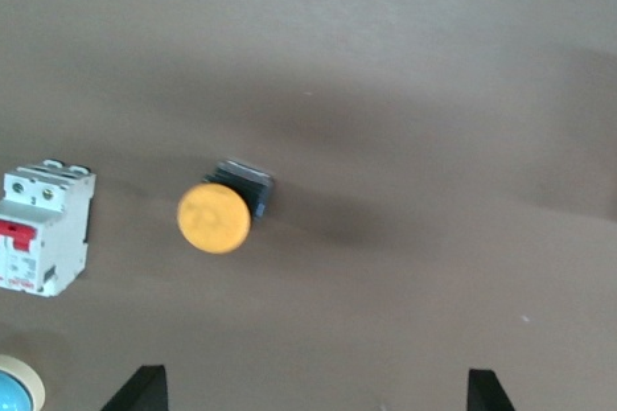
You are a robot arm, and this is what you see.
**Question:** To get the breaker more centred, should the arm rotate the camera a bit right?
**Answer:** no

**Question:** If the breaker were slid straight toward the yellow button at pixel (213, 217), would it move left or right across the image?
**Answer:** right

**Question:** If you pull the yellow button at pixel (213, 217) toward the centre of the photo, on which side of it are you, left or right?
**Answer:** right

